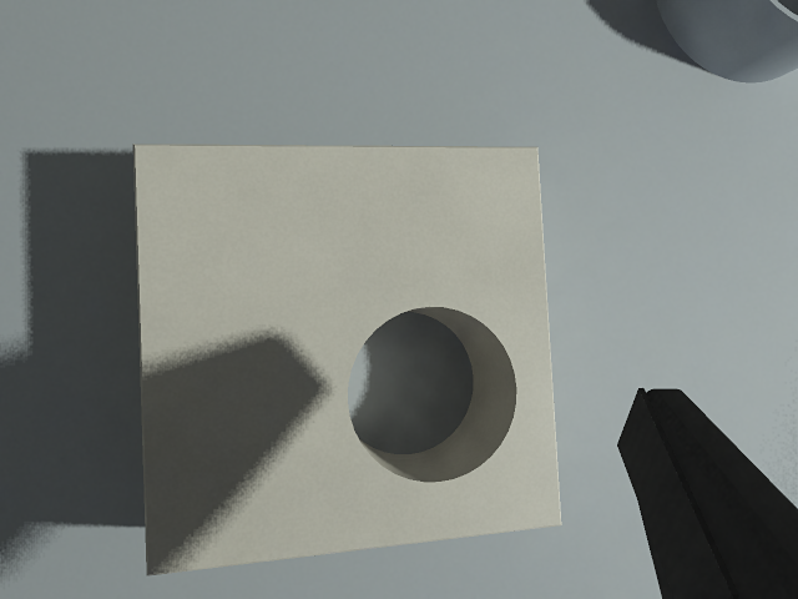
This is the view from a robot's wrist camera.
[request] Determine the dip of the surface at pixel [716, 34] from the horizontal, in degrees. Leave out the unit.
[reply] 89
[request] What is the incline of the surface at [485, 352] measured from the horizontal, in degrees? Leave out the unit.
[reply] 90
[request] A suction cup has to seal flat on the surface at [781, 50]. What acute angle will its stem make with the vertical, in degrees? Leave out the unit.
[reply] 89
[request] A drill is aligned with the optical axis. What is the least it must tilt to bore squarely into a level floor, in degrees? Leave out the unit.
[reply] 12
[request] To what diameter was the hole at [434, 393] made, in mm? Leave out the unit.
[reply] 39
